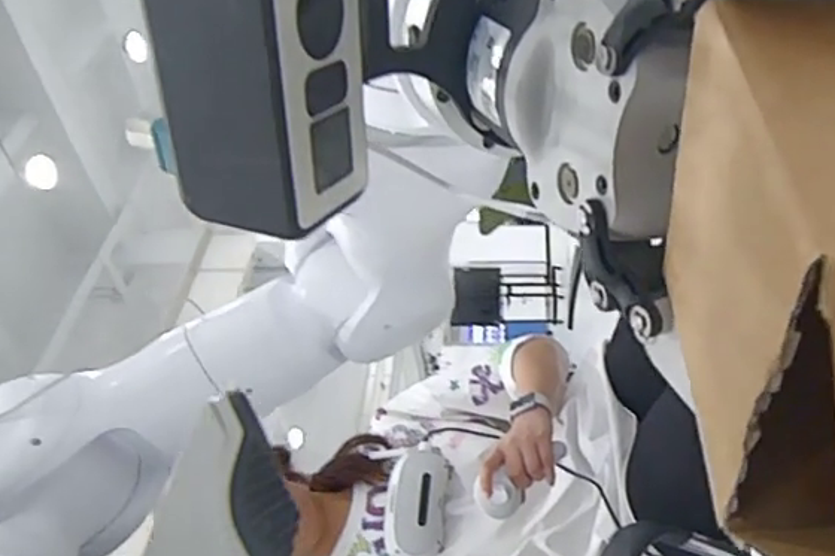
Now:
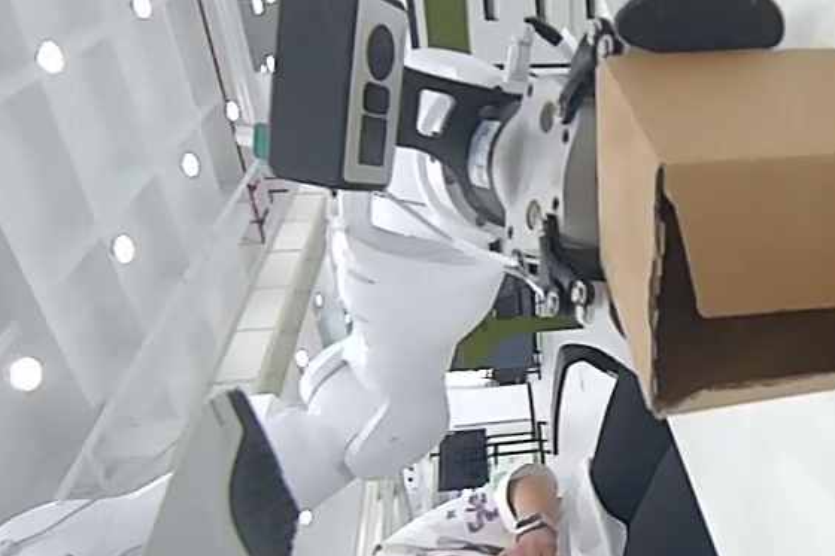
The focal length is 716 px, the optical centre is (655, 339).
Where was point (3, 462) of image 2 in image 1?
[22, 261]
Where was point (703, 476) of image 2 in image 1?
hidden
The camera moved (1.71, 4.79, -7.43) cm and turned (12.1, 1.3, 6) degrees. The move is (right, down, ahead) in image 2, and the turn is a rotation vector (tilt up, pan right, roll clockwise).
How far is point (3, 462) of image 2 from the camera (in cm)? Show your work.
Same point in image 1: (22, 261)
Lens distortion: too large to triangulate
Estimated depth ≈ 422.6 cm
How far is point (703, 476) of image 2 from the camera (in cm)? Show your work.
Same point in image 1: hidden, so can't triangulate
Estimated depth ≈ 50.3 cm
